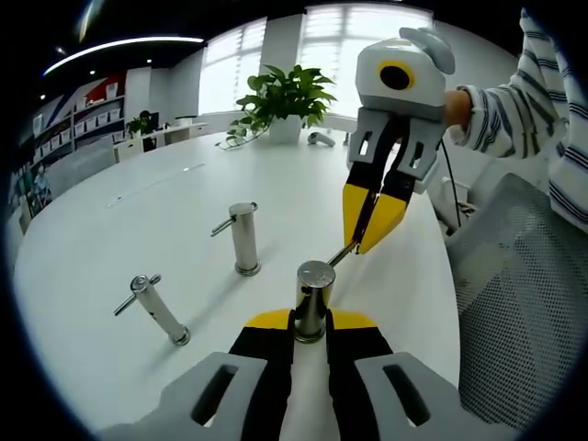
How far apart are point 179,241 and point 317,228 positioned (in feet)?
0.576

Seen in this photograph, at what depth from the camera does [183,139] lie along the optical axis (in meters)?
2.414

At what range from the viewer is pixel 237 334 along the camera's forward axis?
0.120 metres

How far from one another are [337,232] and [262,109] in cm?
65.0

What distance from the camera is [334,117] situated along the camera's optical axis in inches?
82.34

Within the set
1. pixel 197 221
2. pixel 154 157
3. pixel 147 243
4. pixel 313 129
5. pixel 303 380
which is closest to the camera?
pixel 303 380

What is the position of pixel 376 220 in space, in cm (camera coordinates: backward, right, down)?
(-13.8, 5.1, -0.3)

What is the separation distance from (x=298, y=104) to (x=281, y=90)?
87 mm

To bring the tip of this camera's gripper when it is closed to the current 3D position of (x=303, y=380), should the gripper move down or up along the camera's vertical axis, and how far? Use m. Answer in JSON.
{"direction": "down", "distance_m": 0.043}

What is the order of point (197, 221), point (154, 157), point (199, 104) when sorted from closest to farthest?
point (197, 221)
point (154, 157)
point (199, 104)

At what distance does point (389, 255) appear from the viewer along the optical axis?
0.703ft

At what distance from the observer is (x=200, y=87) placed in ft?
8.850

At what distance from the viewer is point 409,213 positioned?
1.050 ft

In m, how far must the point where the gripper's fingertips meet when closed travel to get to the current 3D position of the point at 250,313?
0.055

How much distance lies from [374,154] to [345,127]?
2303mm

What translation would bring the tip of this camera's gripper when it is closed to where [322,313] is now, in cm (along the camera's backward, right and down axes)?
(0.6, 0.6, -0.4)

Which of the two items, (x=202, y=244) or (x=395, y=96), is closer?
(x=395, y=96)

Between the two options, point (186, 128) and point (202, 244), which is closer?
point (202, 244)

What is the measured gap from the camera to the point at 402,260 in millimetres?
209

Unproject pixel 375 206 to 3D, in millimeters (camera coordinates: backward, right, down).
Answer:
(-140, 51, -14)

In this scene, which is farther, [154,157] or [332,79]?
[332,79]

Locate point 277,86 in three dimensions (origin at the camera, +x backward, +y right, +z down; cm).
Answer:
(-63.0, -12.1, -55.4)

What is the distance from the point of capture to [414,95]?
0.340 ft

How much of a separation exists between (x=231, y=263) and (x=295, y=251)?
0.229 ft

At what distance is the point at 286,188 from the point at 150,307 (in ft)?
0.989

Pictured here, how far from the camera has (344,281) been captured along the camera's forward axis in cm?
17.7

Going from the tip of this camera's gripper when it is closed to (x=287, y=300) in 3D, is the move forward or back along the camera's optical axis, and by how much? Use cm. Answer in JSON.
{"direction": "forward", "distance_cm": 3.7}
